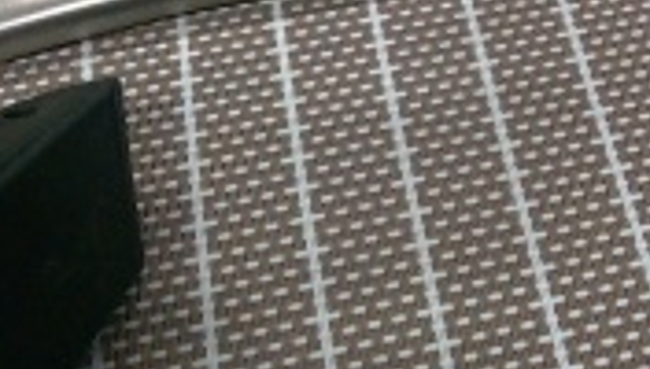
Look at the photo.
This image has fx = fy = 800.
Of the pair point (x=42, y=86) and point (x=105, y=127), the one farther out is point (x=42, y=86).
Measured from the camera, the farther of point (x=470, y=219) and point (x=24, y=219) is point (x=470, y=219).
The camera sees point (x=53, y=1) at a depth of 0.108 metres.
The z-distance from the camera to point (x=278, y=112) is 0.105 metres.
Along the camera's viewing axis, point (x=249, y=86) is 0.107 metres out.
